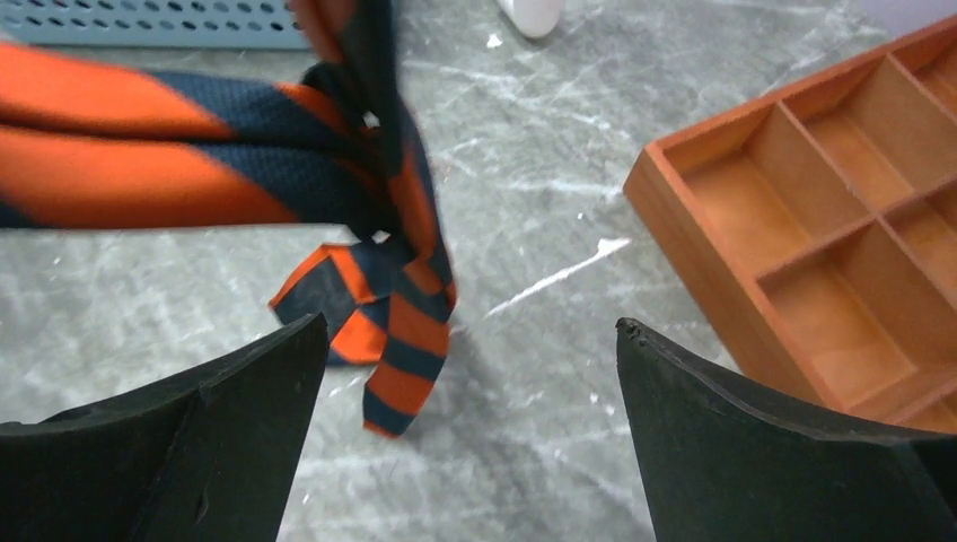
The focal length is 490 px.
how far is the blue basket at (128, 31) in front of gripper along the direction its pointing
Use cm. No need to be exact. 26 cm
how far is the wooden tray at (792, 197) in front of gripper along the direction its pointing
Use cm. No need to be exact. 14 cm
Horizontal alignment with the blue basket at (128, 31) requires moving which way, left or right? left
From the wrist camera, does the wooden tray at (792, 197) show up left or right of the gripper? right
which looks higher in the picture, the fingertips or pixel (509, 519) the fingertips
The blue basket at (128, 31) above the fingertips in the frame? yes
